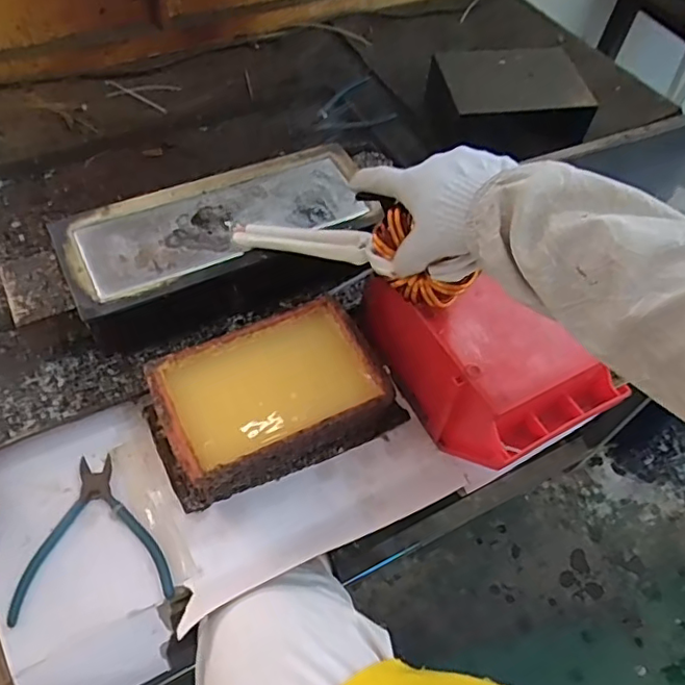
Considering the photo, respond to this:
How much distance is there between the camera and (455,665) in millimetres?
1233

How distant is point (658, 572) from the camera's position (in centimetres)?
136.8

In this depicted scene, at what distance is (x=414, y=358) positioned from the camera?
1.923 feet

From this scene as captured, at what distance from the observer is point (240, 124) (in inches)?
34.49

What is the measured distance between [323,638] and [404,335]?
278 millimetres

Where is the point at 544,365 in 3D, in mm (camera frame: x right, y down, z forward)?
(180, 21, 528)

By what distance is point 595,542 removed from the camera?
139.1cm

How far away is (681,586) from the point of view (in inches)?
53.45

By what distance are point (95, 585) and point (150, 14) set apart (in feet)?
2.781

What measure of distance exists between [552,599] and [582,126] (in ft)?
3.257

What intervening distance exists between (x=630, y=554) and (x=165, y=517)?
1.234 m

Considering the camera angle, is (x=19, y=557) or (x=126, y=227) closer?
(x=19, y=557)

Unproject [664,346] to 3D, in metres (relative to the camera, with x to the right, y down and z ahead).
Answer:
(0.179, 0.002, 0.331)

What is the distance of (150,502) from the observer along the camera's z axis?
542 mm

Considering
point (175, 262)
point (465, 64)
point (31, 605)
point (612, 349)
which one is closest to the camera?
point (612, 349)

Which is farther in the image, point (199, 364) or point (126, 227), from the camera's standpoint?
point (126, 227)

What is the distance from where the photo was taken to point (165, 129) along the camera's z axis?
0.845 metres

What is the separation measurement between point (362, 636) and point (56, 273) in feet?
1.461

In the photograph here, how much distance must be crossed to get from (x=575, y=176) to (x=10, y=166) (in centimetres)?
71.9

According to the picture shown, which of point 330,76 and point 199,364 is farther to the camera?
point 330,76

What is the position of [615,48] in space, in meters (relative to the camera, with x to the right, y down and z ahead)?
(0.707, -0.760, 1.538)

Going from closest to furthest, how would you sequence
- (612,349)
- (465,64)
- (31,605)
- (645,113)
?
(612,349) → (31,605) → (465,64) → (645,113)

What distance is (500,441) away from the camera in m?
0.504
